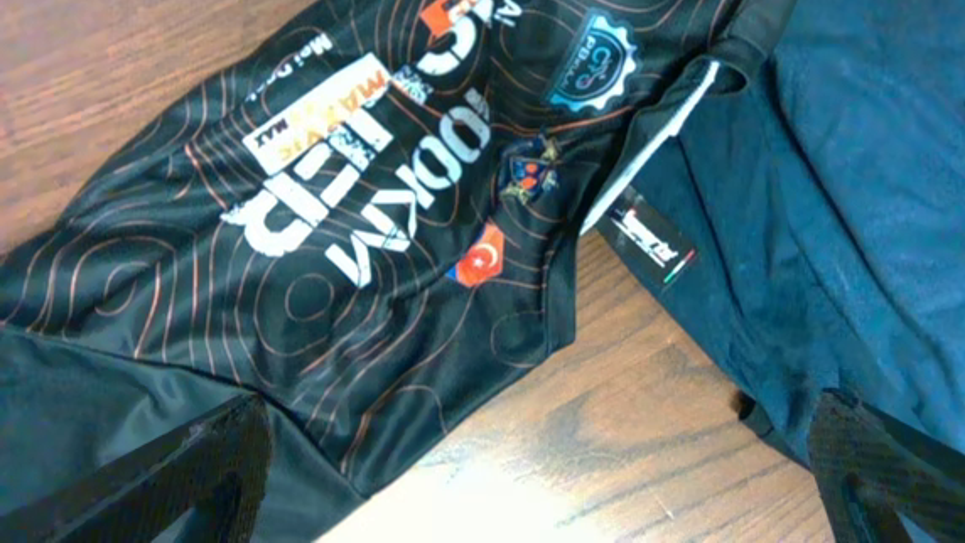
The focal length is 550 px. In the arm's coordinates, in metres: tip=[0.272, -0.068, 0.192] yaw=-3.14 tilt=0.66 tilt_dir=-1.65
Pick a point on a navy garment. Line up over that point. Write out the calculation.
Navy garment: at (945, 157)
Spot straight below the gripper: (511, 387)
Error right in the picture: about 0.201 m
Error up in the picture: about 0.109 m
Picture right, in the arm's axes = (cos(yaw), sin(yaw)) = (cos(-3.14), sin(-3.14)) = (-1.000, -0.002)
Picture up, in the arm's axes = (-sin(yaw), cos(yaw)) = (0.002, -1.000)
Move = error right * picture right + error up * picture up = 0.201 * (-1.000, -0.002) + 0.109 * (0.002, -1.000) = (-0.201, -0.109) m
Goal = tip + move = (0.272, -0.068) + (-0.201, -0.109) = (0.071, -0.177) m
Length of the move = sqrt((-0.201)^2 + (-0.109)^2) = 0.229 m
Lined up before moving (within 0.02 m)? 0.229 >= 0.02, so no
